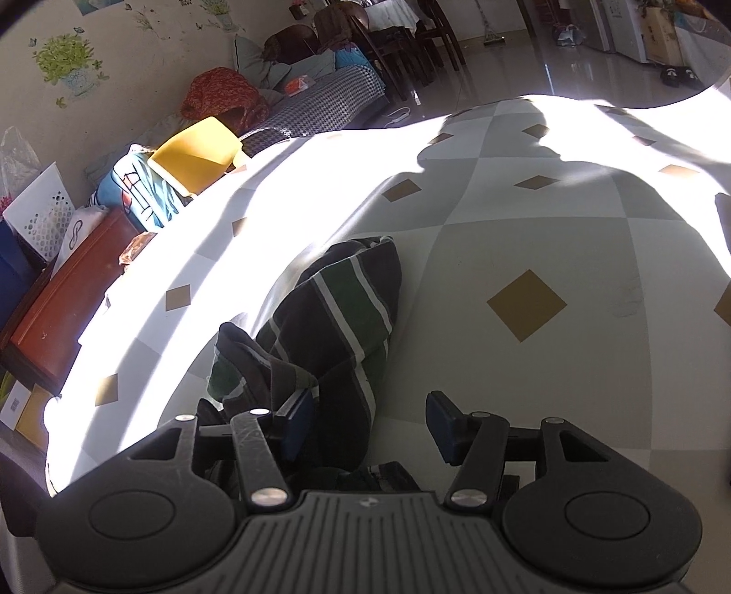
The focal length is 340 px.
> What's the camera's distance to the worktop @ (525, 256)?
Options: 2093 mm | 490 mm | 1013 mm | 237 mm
237 mm
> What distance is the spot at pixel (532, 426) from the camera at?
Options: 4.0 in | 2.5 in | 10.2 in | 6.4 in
6.4 in
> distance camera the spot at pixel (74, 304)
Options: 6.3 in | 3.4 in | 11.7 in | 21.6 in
21.6 in
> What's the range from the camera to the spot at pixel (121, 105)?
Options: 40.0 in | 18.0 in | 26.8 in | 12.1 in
40.0 in
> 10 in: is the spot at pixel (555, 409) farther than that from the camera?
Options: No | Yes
No
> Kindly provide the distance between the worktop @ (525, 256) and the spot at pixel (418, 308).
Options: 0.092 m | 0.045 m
0.092 m
